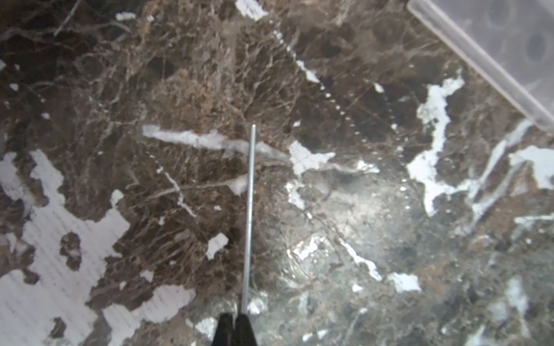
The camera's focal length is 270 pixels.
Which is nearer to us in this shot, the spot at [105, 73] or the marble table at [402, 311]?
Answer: spot at [105, 73]
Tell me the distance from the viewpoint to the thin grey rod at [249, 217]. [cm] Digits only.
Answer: 11
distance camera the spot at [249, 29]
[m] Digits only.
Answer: 0.10
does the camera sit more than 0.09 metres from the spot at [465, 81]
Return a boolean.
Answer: true
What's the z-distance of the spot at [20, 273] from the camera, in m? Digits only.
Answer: 0.10
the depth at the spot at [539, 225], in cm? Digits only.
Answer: 13
